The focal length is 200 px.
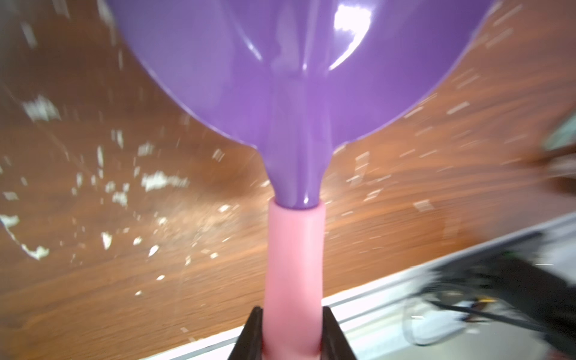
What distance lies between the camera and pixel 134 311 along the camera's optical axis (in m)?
0.161

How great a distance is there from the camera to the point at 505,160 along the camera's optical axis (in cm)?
23.4

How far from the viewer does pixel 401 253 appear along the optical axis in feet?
0.764

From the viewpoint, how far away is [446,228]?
243mm

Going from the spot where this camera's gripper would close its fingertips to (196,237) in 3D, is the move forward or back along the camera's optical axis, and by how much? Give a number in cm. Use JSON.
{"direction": "forward", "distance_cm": 6.0}

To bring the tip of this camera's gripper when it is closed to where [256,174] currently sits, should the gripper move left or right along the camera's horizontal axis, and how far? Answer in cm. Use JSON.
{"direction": "left", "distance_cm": 2.4}

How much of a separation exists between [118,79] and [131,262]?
0.378 ft

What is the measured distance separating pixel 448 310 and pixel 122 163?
41.2 cm

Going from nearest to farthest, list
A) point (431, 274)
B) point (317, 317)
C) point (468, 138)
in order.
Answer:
point (317, 317), point (468, 138), point (431, 274)

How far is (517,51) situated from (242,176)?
271 mm

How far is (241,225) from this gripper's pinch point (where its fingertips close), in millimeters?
81

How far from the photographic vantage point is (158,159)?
131mm

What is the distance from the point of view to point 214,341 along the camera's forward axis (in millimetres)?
194

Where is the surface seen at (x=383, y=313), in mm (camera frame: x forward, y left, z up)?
(261, -124, -152)

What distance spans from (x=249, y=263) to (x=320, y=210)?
127 mm

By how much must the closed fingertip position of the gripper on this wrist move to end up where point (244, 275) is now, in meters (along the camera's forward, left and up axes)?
(0.084, 0.038, -0.021)

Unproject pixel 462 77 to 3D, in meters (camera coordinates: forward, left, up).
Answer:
(0.178, -0.154, 0.092)

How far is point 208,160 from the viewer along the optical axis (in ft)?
0.459

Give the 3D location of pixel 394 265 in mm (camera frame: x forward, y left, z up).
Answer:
(236, -125, -83)

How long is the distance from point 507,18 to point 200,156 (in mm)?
272

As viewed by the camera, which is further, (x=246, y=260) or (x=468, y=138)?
(x=468, y=138)

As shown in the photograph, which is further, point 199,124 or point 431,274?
point 431,274

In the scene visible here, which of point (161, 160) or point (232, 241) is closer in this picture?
point (161, 160)

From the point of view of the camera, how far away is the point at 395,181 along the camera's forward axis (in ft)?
0.641

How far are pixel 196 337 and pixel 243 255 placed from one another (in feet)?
0.293

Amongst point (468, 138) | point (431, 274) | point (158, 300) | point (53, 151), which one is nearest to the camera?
point (53, 151)

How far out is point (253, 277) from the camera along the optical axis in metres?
0.183
